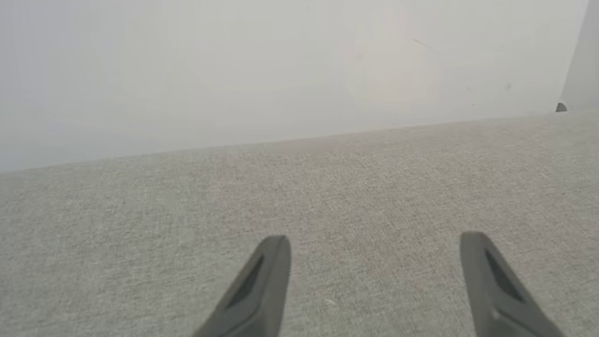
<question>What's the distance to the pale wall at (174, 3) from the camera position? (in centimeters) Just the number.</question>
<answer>44.3</answer>
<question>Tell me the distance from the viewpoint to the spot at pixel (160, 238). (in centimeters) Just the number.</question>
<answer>21.4</answer>
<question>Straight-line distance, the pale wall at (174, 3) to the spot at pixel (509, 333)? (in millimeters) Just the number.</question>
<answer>449</answer>
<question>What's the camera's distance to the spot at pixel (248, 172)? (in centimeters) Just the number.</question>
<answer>26.9</answer>
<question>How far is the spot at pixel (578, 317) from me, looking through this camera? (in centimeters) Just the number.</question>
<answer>14.8</answer>
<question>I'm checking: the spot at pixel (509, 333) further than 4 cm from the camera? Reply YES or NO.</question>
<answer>YES</answer>
